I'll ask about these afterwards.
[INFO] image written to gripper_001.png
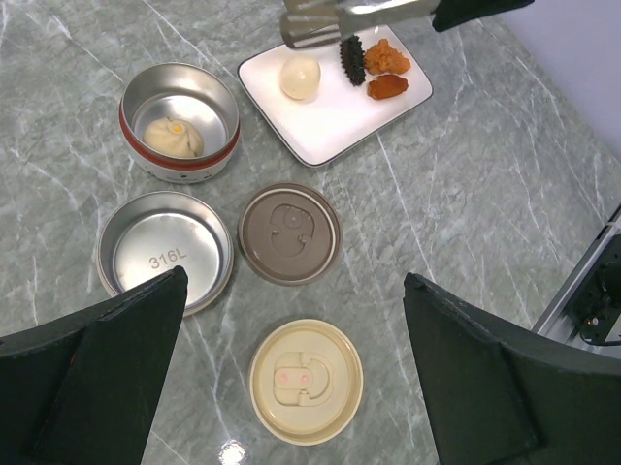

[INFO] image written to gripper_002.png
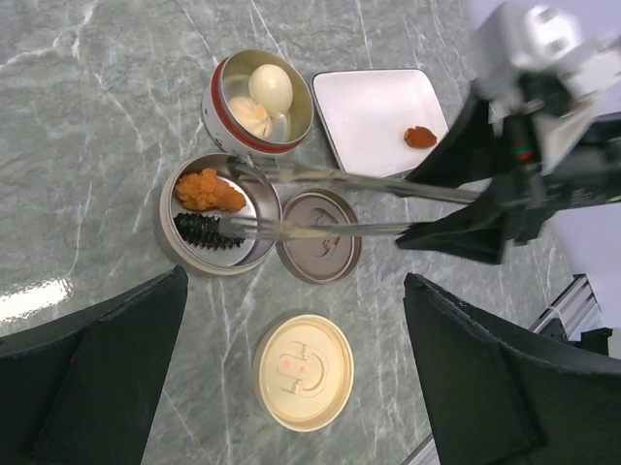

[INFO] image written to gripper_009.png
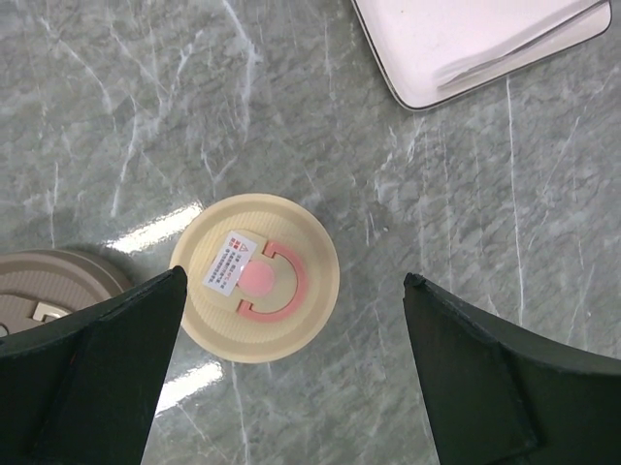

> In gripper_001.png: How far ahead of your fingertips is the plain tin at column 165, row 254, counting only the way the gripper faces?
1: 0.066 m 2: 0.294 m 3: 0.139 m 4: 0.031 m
3
